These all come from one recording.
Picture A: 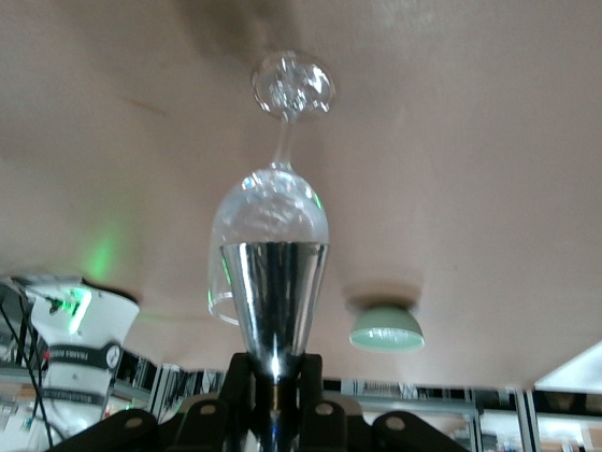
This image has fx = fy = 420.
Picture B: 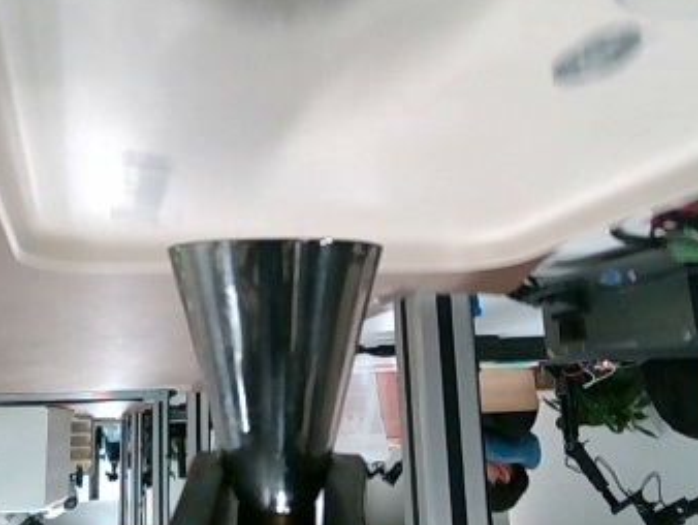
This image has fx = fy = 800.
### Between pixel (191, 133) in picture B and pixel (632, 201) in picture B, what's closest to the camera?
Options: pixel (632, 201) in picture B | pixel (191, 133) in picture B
pixel (191, 133) in picture B

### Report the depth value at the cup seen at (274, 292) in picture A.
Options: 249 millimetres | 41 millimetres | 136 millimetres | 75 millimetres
136 millimetres

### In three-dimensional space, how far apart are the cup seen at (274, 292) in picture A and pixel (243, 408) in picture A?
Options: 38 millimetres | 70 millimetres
38 millimetres

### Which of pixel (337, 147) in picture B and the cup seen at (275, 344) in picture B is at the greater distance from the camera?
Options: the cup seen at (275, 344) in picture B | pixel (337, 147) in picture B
pixel (337, 147) in picture B

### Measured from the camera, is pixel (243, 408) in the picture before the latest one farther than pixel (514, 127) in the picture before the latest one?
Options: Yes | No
No

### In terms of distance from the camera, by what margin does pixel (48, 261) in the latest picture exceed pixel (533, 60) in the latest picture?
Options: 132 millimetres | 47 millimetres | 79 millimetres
132 millimetres

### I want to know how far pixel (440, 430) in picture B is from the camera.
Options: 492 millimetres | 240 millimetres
492 millimetres

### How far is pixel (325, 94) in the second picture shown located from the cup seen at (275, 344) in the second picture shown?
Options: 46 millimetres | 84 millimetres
84 millimetres

